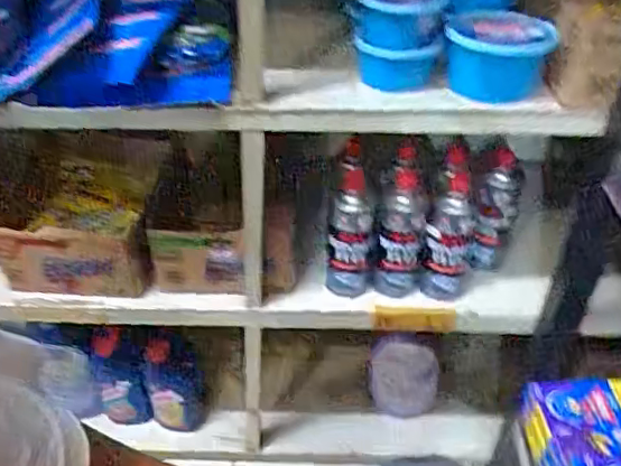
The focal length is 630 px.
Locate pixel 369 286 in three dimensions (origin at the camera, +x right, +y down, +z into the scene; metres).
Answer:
(0.083, 0.075, 0.885)

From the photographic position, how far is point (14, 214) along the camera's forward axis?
2.703 feet

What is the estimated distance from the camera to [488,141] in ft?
2.710

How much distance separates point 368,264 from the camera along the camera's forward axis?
2.852 feet

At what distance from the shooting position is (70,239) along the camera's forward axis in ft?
2.734

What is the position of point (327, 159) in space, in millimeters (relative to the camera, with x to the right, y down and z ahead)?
(21, -90, 771)

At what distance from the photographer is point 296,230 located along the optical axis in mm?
854

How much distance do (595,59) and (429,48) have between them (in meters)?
0.181

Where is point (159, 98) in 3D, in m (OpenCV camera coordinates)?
(-0.159, -0.143, 0.664)

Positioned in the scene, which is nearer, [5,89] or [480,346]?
[5,89]

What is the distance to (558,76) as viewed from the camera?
70.5cm

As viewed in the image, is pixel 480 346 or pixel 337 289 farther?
pixel 480 346

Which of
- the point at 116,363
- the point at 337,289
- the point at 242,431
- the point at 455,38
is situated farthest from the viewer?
the point at 242,431

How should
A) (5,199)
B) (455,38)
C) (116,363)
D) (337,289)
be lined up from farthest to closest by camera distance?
1. (116,363)
2. (337,289)
3. (5,199)
4. (455,38)

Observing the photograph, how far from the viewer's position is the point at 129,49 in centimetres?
65.9

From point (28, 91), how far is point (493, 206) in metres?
0.611

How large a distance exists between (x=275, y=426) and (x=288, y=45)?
0.681m

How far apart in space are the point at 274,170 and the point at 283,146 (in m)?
0.043

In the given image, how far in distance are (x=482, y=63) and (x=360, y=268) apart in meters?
0.323

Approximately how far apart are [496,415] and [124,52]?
88.2 cm

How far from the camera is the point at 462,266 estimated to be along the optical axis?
2.865 ft

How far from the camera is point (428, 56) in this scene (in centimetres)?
67.6

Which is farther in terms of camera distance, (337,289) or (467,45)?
(337,289)
